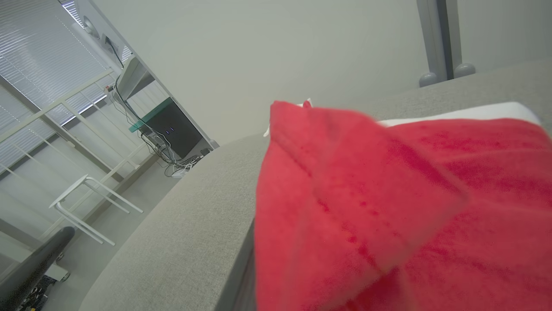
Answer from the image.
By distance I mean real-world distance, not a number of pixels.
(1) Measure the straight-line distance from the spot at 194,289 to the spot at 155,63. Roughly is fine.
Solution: 1.00 m
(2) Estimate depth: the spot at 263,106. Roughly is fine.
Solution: 0.82 m
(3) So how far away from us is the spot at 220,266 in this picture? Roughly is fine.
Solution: 0.21 m
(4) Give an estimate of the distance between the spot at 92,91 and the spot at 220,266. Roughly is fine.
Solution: 2.94 m
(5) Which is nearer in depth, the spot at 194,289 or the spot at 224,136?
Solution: The spot at 194,289
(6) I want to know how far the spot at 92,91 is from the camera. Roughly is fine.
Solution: 2.22 m
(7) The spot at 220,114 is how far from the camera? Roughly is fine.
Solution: 0.96 m
